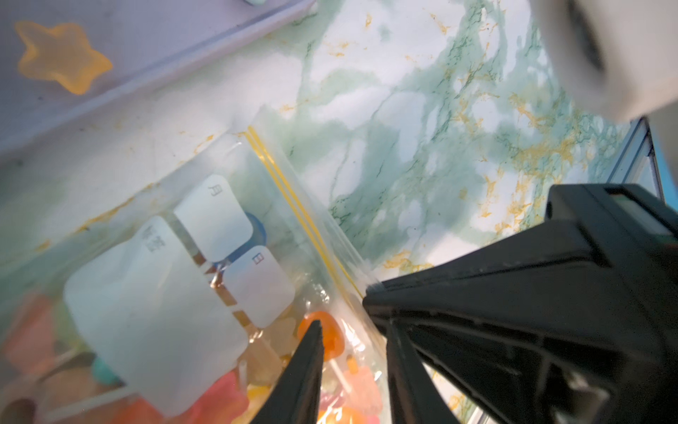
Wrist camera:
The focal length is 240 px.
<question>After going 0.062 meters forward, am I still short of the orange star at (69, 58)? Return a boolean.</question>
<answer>False</answer>
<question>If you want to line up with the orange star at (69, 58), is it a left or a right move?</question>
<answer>Pretty sure it's left.</answer>
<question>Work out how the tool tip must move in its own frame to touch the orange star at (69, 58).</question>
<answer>Move 0.091 meters left, 0.091 meters up and 0.025 meters forward.</answer>
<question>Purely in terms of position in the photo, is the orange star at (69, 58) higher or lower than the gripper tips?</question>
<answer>In the photo, the orange star at (69, 58) appears higher than the gripper tips.</answer>
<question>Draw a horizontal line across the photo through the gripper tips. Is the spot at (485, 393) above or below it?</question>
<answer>In the photo, the spot at (485, 393) is below the gripper tips.</answer>
